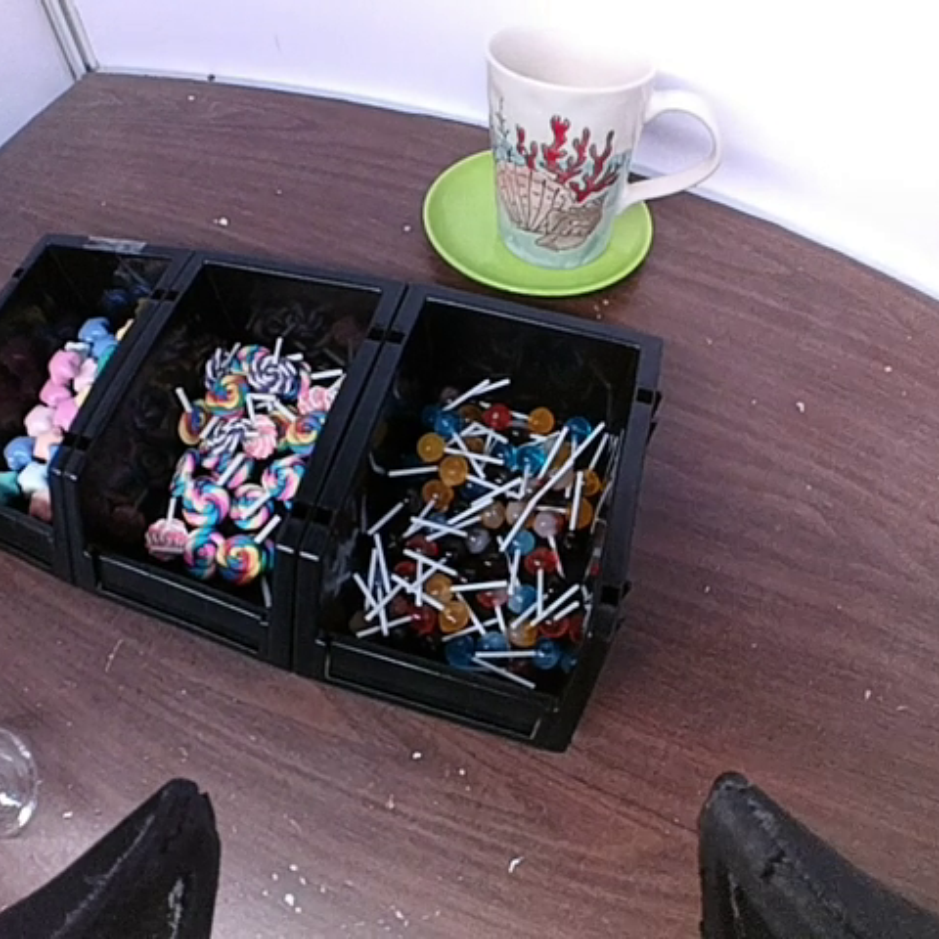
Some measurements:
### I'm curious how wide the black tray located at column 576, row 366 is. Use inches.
5 in

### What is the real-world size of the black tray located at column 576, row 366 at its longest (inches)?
7 in

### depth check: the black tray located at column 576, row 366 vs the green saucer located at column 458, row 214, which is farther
the green saucer

